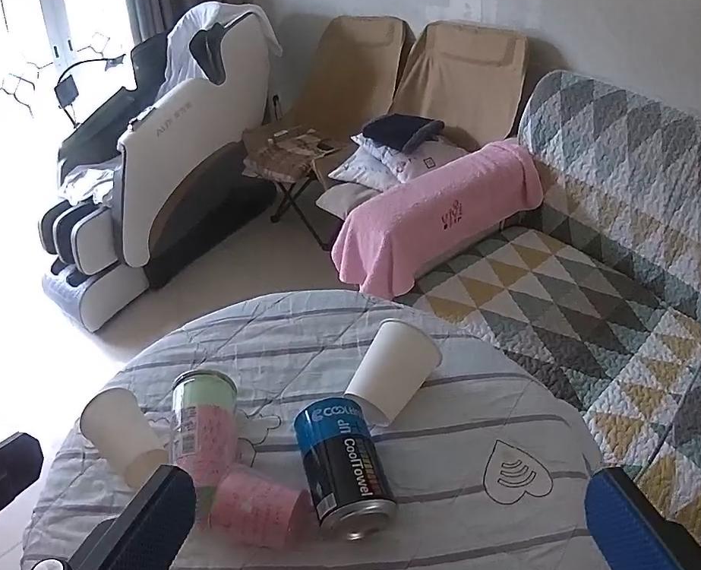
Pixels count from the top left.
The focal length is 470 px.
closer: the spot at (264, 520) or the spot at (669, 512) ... The spot at (264, 520)
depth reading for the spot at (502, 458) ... 38.7 cm
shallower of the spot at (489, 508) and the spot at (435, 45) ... The spot at (489, 508)
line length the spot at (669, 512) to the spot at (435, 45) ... 158.2 cm
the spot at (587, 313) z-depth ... 99.5 cm
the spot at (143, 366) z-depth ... 53.1 cm
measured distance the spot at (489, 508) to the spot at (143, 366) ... 42.4 cm
